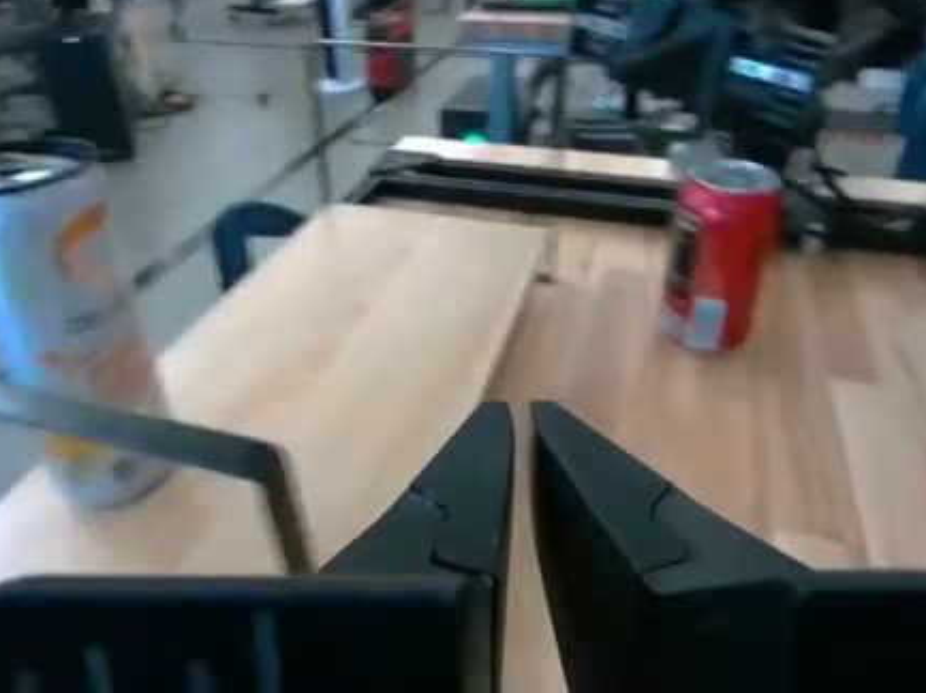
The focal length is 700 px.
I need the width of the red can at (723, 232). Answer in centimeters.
Maybe 5.9 centimeters.
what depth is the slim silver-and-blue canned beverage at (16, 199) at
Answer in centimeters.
The slim silver-and-blue canned beverage at (16, 199) sits about 23.1 centimeters away.
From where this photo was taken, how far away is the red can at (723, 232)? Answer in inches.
It's roughly 17.0 inches from the lens.
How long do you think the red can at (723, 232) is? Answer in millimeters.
That's around 129 millimeters.
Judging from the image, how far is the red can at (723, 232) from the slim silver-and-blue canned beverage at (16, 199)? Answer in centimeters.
Around 37.3 centimeters, point to point.
